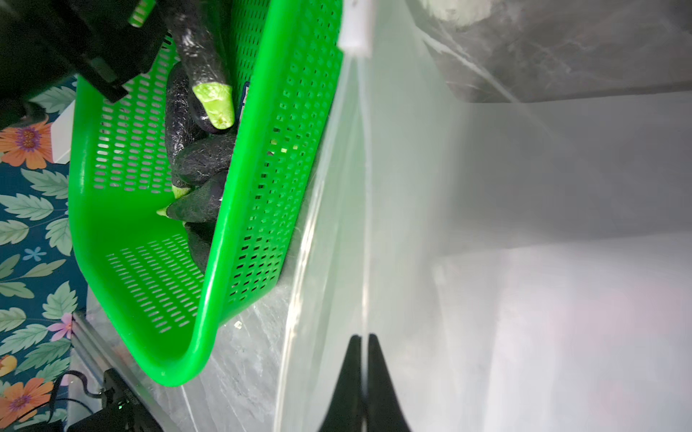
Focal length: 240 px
From the green perforated plastic basket located at (x=209, y=299) to the translucent zip-top bag located at (x=525, y=299) it is 19.5 centimetres.
From point (x=186, y=23) to point (x=161, y=224) it is 22.0 centimetres.
From point (x=502, y=401) to point (x=555, y=193) it is 12.7 centimetres.
From point (x=497, y=199) to point (x=458, y=384) it is 12.1 centimetres.
The green perforated plastic basket located at (x=209, y=299) appears at a camera distance of 15.0 centimetres.
The distance between the camera and the translucent zip-top bag located at (x=525, y=299) comes out to 15.0 centimetres.
Out of point (x=502, y=401) and point (x=127, y=390), closest to the camera is point (x=502, y=401).
In this image, the depth of point (x=186, y=23) is roughly 19.6 centimetres.
